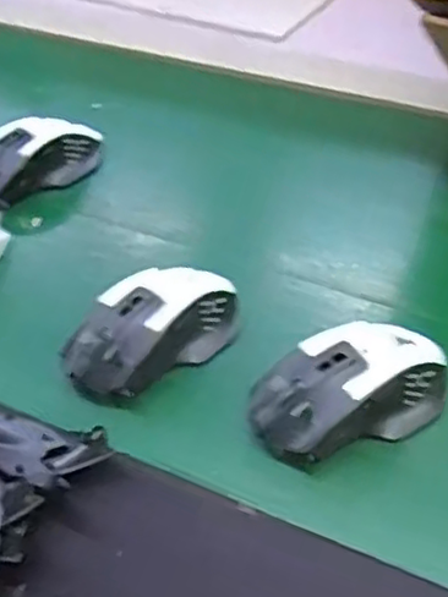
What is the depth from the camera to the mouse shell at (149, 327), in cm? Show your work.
Edge pixels: (65, 372), (235, 286)
Actual span across the view ≈ 11.5 cm
Span in pixels = √((235 - 65)² + (372 - 286)²) = 191 px
Focal length ≈ 800 px
Depth = focal length · actual span / span in pixels = 800 · 11.5 / 191 = 48.2 cm
